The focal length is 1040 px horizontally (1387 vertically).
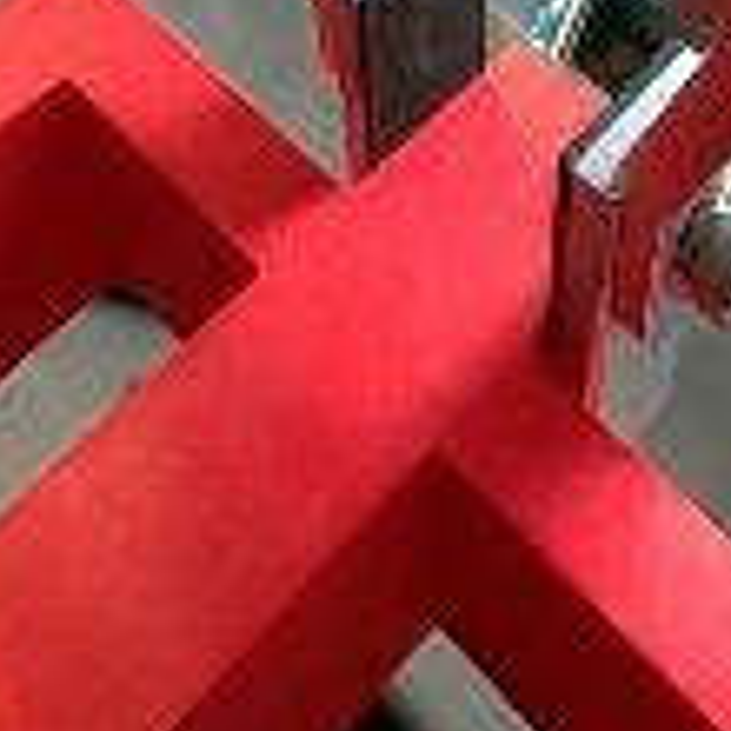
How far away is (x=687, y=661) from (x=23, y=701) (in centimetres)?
6.8

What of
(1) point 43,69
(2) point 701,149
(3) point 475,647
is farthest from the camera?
(1) point 43,69

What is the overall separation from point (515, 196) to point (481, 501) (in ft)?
0.117

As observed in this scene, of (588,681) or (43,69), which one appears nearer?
(588,681)

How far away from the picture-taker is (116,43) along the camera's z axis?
0.519 feet

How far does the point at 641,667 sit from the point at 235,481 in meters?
0.047

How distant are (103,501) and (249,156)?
0.044m

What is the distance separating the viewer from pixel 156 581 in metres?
0.112

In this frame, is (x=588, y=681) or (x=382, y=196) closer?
(x=588, y=681)

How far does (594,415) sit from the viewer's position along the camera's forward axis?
12.0 centimetres

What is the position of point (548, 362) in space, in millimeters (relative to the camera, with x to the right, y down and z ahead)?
(22, 0, 126)

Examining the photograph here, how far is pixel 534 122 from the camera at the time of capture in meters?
0.143

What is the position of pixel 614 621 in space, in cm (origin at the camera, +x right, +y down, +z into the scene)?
(2.6, 2.0, 10.6)

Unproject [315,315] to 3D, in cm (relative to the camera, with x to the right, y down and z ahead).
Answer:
(-0.6, -0.4, 12.9)

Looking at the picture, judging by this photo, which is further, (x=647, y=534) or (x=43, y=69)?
(x=43, y=69)

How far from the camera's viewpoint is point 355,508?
11.5cm

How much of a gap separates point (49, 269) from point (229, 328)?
0.171ft

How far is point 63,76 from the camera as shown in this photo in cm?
15.6

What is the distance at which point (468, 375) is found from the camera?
0.123 meters

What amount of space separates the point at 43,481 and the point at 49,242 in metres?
0.054

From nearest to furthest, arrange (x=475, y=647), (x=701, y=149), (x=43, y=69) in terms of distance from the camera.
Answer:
(x=701, y=149)
(x=475, y=647)
(x=43, y=69)

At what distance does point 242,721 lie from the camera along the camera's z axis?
113 millimetres

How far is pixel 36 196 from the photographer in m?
0.161
